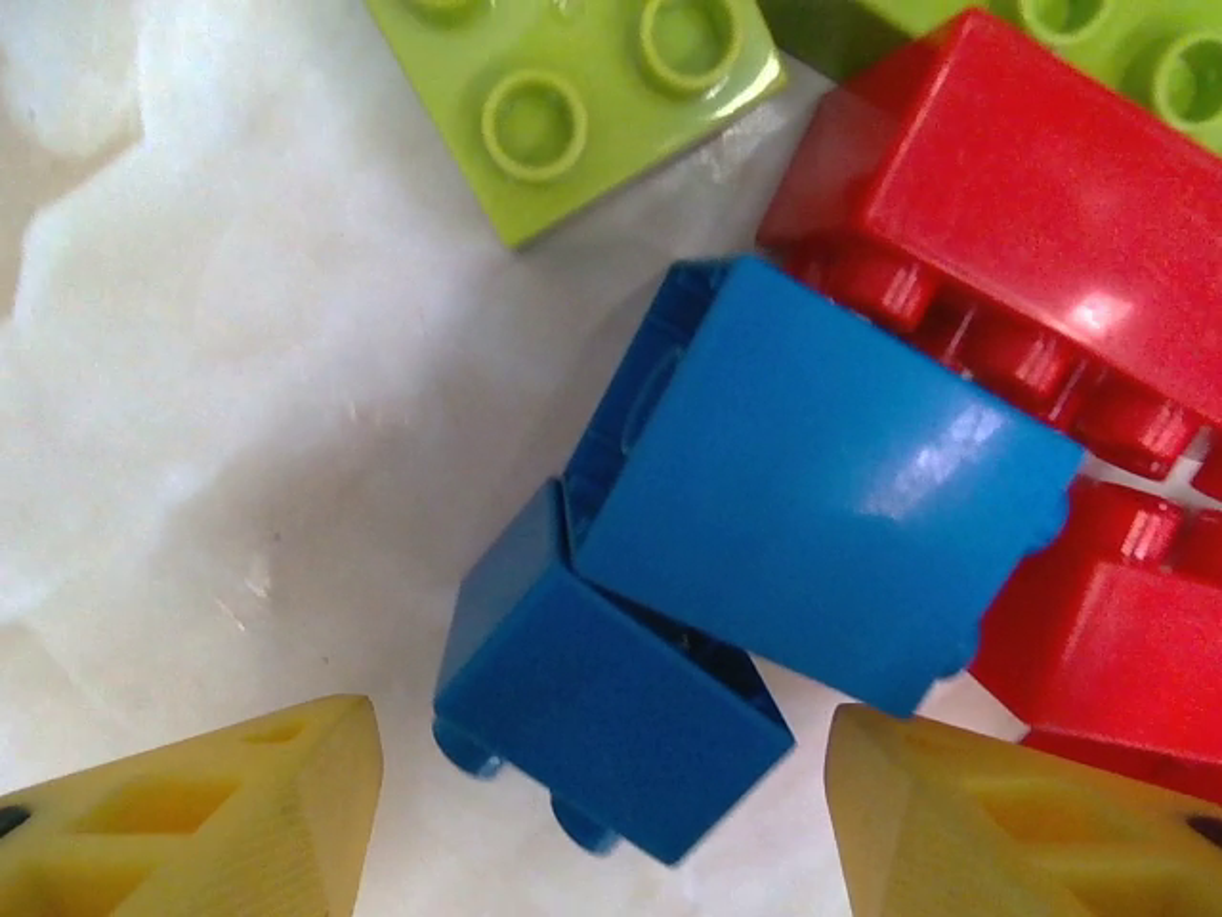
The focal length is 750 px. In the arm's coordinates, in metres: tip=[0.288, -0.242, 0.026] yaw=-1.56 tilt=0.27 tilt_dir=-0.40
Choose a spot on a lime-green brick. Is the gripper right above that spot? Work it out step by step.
Lime-green brick: at (573, 86)
Going straight down, the gripper lands at: (604, 739)
Offset right in the image ≈ -0.004 m
Offset up in the image ≈ 0.073 m
Image right, in the arm's axes = (cos(yaw), sin(yaw)) = (cos(-1.56), sin(-1.56)) = (0.011, -1.000)
Image up, in the arm's axes = (-sin(yaw), cos(yaw)) = (1.000, 0.011)
Move = offset right × image right + offset up × image up = -0.004 × (0.011, -1.000) + 0.073 × (1.000, 0.011) = (0.073, 0.005) m
Goal = tip + move = (0.288, -0.242) + (0.073, 0.005) = (0.361, -0.237) m
Distance to move = √(0.073² + 0.005²) = 0.073 m
Lined up (within 0.02 m)? 0.073 ≥ 0.02, so no
